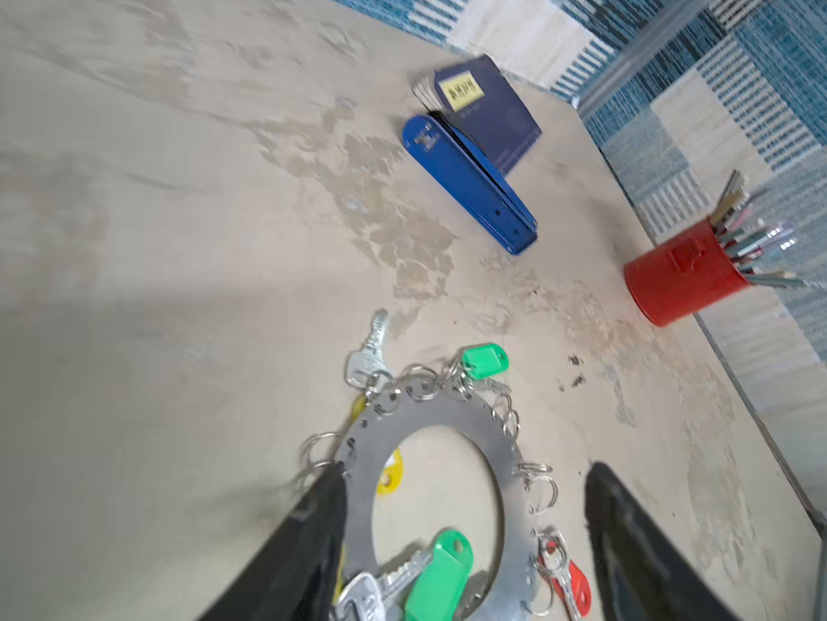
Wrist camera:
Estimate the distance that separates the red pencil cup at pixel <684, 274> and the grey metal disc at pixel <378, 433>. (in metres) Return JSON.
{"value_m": 0.404}

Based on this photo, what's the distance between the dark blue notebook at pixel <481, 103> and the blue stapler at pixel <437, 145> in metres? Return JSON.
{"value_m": 0.150}

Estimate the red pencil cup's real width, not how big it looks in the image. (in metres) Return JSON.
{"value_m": 0.113}

